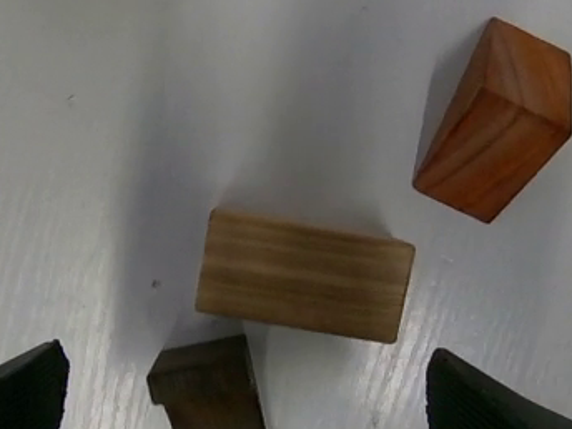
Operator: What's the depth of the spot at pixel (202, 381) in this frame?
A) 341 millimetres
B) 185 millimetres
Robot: B)
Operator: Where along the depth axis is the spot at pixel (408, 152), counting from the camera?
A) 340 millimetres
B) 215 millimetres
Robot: B)
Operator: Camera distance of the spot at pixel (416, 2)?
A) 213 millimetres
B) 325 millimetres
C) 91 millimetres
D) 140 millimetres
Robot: A)
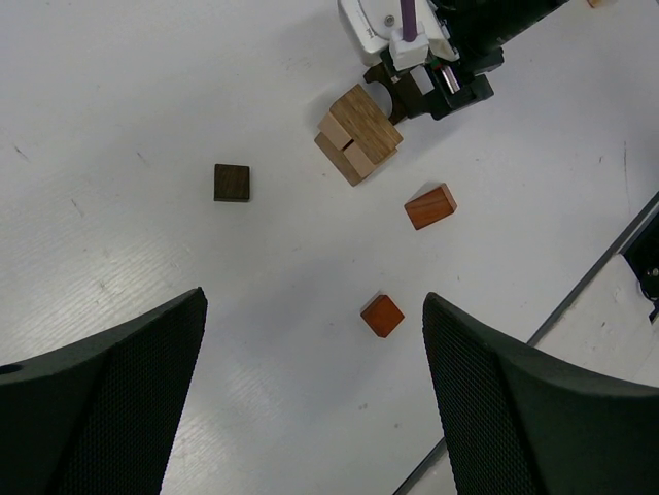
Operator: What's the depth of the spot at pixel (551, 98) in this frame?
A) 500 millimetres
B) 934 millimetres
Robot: A)
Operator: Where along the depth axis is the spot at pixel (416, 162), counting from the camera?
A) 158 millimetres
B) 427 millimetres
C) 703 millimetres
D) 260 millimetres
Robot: B)
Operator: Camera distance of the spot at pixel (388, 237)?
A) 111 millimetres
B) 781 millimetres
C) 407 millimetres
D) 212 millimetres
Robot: C)
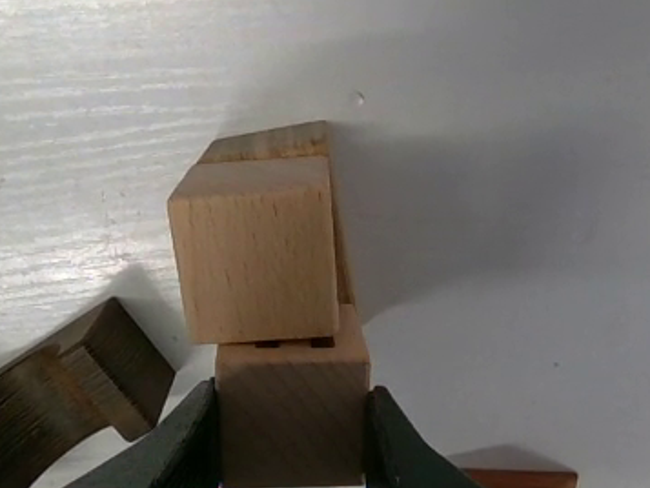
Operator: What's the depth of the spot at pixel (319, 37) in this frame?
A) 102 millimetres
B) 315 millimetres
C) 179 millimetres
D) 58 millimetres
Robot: C)
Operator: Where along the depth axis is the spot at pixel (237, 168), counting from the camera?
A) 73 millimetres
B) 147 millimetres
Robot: B)
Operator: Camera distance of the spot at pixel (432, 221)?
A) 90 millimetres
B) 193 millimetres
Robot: B)
